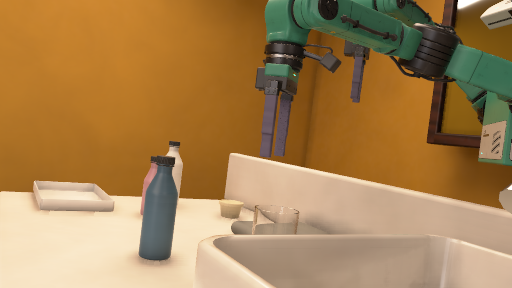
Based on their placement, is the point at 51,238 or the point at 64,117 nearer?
the point at 51,238

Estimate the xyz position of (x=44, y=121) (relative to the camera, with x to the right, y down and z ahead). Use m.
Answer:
(-0.931, -0.099, 1.977)

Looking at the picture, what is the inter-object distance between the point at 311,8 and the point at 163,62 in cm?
164.0

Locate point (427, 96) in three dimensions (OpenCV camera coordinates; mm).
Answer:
(747, -207, 1957)

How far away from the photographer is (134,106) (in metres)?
2.164

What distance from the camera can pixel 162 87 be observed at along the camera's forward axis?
222.4 centimetres

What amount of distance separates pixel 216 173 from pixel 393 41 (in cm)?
171.4

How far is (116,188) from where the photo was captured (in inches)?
84.73

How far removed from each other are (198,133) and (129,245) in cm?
146.2

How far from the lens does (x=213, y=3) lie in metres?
2.321

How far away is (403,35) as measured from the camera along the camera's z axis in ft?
2.628

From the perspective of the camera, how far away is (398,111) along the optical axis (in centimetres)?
209.2

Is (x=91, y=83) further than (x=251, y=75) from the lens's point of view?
No

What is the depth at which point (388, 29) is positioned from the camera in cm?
77.5

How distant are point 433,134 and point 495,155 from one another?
74.7 cm

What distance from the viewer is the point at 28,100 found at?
6.365 ft

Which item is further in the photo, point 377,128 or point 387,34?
point 377,128

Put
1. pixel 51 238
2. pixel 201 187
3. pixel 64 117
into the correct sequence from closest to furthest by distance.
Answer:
pixel 51 238 → pixel 64 117 → pixel 201 187

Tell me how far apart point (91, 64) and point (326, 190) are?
138.8 cm

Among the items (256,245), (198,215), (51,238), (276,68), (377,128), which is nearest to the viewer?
(256,245)

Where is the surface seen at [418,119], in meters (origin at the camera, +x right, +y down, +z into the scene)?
(0.719, -0.108, 1.988)

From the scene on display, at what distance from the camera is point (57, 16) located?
197.0cm

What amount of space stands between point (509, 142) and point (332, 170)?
153.5 cm
